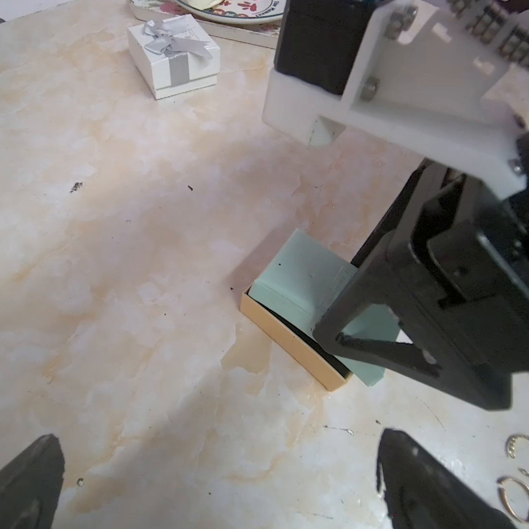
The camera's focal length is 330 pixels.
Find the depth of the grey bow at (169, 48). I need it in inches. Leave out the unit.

12.9

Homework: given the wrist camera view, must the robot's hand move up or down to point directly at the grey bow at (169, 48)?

up

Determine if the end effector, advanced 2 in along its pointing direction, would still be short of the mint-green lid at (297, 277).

yes

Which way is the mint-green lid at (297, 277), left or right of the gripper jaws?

right

